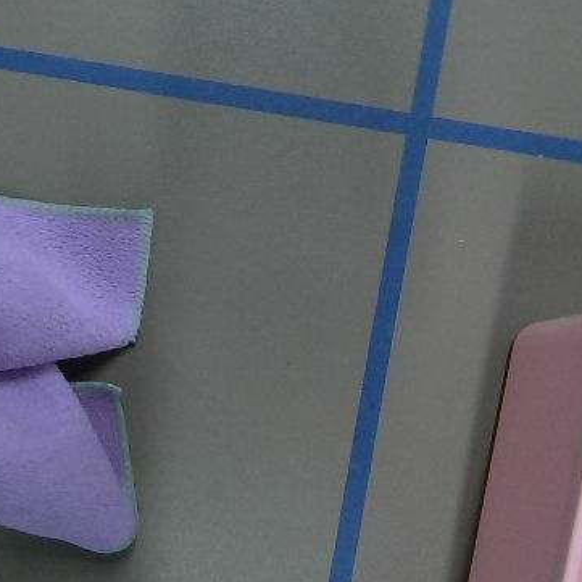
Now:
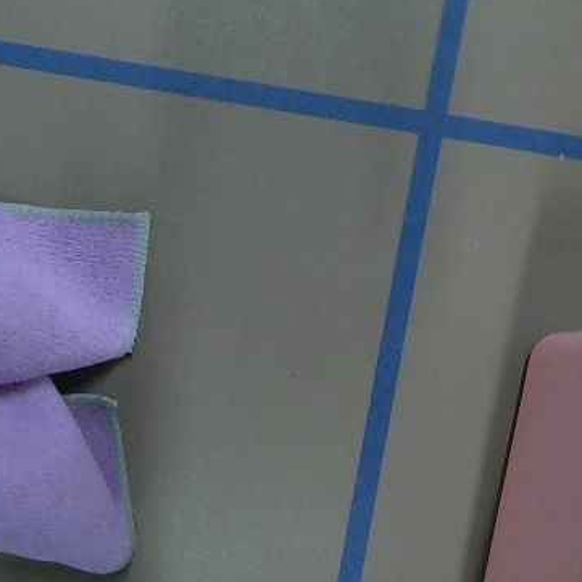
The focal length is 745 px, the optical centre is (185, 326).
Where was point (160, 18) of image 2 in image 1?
[162, 27]
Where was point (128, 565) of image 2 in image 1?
[131, 545]
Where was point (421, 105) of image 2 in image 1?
[407, 108]
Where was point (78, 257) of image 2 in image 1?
[84, 251]
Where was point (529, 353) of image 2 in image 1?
[513, 342]
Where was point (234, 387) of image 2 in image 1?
[233, 375]
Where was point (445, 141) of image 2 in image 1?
[430, 142]
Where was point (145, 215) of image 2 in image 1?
[149, 212]
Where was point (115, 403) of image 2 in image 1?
[119, 390]
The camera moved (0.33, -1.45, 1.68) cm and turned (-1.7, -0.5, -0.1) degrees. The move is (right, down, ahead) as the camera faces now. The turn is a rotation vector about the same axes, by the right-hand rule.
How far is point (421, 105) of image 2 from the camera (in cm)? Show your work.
Match in image 1: (407, 108)
Lens distortion: small
Corrected for the turn = (407, 108) rotated by (1.7, 0.5, 0.1) degrees = (417, 84)
Parallax in y = 84 − 105 = -21 px
Pixels from centre = 84 − 326 = -242 px
Depth = (focal length × move down − pixels from centre × move ahead) ÷ parallax = (745 × (-1.45) − (-242) × 1.68) ÷ (-21) = (-1080.25 − (-406.56)) ÷ (-21) = -673.69 ÷ (-21) = 32.1 cm
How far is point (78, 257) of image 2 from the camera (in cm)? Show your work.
Match in image 1: (84, 251)
Lens distortion: small
Corrected for the turn = (84, 251) rotated by (1.7, 0.5, 0.1) degrees = (90, 229)
Parallax in y = 229 − 257 = -28 px
Pixels from centre = 229 − 326 = -97 px
Depth = (focal length × move down − pixels from centre × move ahead) ÷ parallax = (745 × (-1.45) − (-97) × 1.68) ÷ (-28) = (-1080.25 − (-162.96)) ÷ (-28) = -917.29 ÷ (-28) = 32.8 cm
